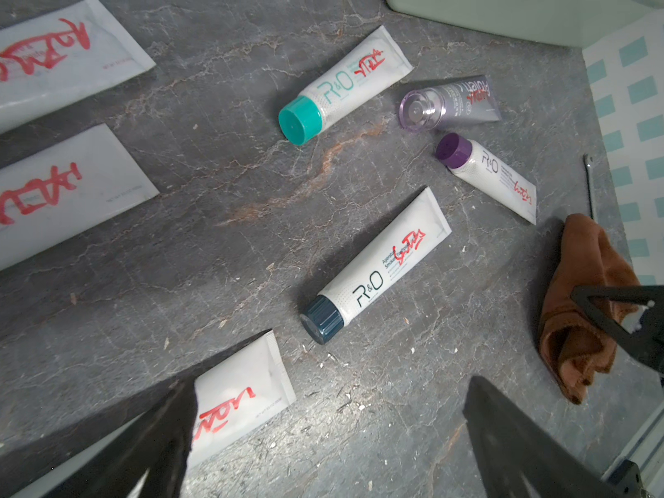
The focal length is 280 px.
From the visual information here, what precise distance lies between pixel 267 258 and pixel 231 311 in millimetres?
42

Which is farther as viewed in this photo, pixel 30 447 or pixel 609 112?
pixel 609 112

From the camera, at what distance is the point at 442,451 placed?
0.836 feet

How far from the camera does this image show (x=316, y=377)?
8.27 inches

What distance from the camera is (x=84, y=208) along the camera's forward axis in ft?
0.490

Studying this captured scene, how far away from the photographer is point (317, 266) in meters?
0.219

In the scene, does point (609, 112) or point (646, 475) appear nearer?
point (646, 475)

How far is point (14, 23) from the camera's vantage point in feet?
0.494

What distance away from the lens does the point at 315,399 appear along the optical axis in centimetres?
20.8

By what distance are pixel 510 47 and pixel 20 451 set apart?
57.2 centimetres

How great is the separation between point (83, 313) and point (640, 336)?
43.2 centimetres

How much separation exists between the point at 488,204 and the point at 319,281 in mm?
220

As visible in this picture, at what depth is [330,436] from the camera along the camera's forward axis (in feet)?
0.691

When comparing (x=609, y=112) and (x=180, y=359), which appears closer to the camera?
(x=180, y=359)

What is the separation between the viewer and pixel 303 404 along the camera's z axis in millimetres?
204

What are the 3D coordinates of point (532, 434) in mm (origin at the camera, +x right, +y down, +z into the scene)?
(49, 43, 71)

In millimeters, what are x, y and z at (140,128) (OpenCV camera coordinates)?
(-123, -72, 173)

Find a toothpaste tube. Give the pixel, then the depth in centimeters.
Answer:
[374, 267], 21.1 centimeters
